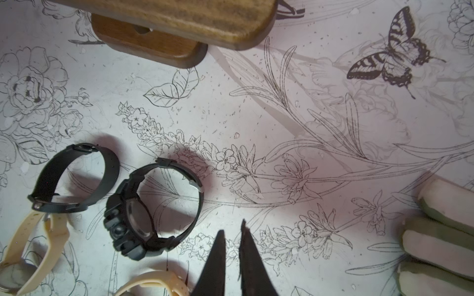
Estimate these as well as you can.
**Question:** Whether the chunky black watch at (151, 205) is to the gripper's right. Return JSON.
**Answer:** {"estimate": false}

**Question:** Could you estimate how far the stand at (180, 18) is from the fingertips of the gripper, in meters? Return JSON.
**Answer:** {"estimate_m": 0.131}

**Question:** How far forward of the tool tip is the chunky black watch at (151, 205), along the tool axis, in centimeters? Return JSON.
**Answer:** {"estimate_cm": 7.0}

